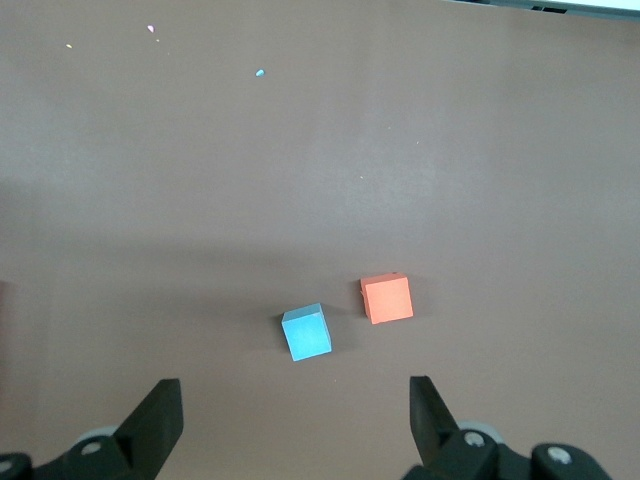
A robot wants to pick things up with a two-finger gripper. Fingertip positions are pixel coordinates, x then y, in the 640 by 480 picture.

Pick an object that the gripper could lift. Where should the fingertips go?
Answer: [[358, 300], [412, 290]]

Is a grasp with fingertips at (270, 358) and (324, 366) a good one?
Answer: No

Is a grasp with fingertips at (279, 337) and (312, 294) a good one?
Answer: No

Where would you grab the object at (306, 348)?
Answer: [[282, 336], [331, 322]]

